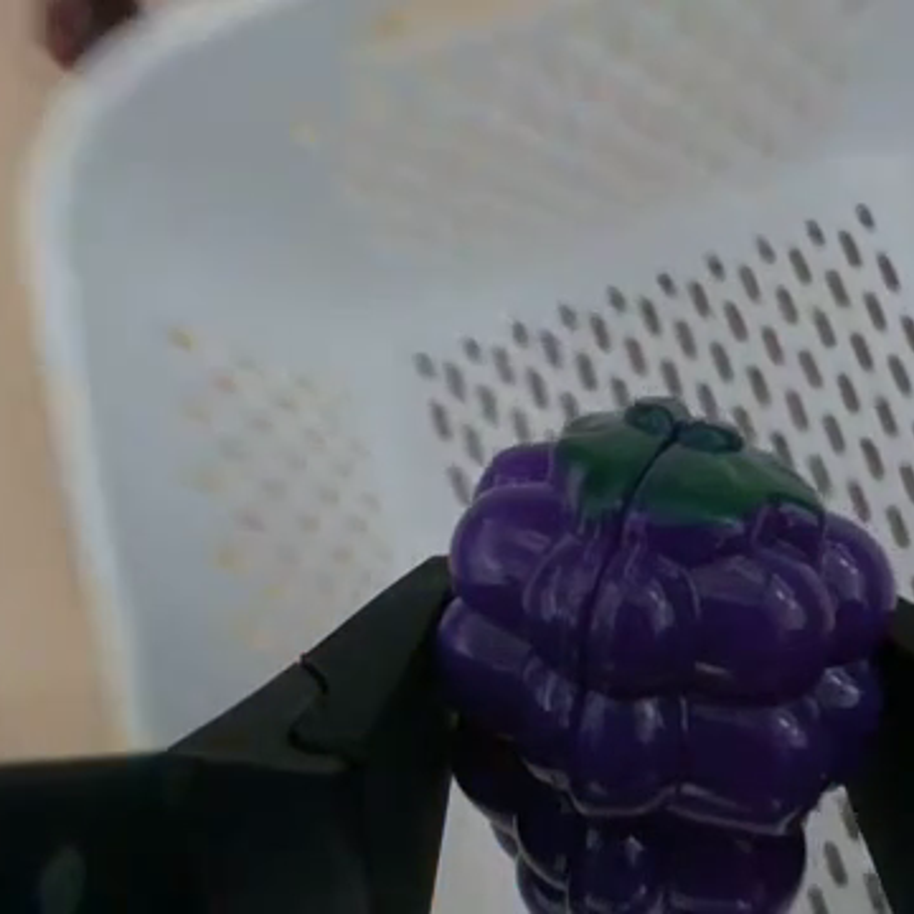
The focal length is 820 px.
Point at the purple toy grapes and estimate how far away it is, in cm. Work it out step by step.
Pixel: (656, 623)
Opposite edges: (437, 656), (872, 656)
Size in pixels = 872 - 437 = 435 px
Real size: about 4.2 cm
Distance from the camera = focal length * real size / size in pixels = 820 * 4.2 / 435 = 7.9 cm
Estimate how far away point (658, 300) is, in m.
0.173
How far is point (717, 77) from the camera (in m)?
0.139
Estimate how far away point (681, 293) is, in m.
0.173
